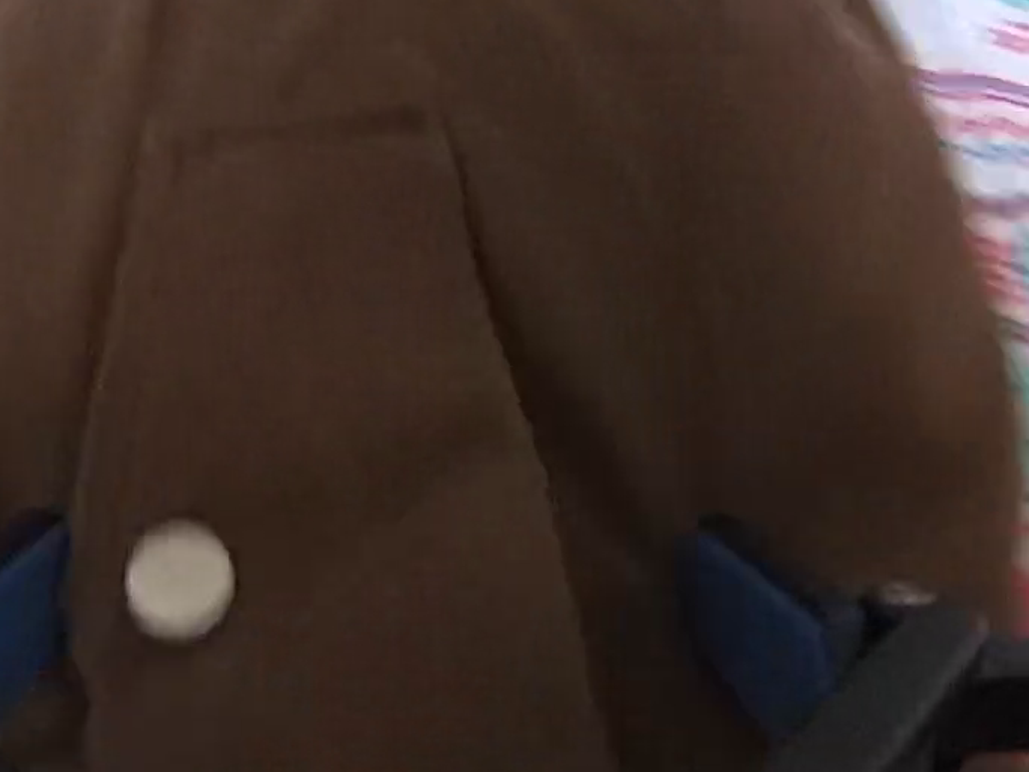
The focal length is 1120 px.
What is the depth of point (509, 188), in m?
0.16
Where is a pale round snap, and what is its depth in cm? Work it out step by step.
Position in the image: (182, 581)
Opposite edges: (125, 575), (234, 589)
Apparent size = √((234 − 125)² + (589 − 575)²) = 110 px
Actual size ≈ 1.3 cm
Depth = focal length × actual size / apparent size = 1120 × 1.3 / 110 = 13.2 cm
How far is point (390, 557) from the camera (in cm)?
12.6
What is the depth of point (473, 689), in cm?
11.8
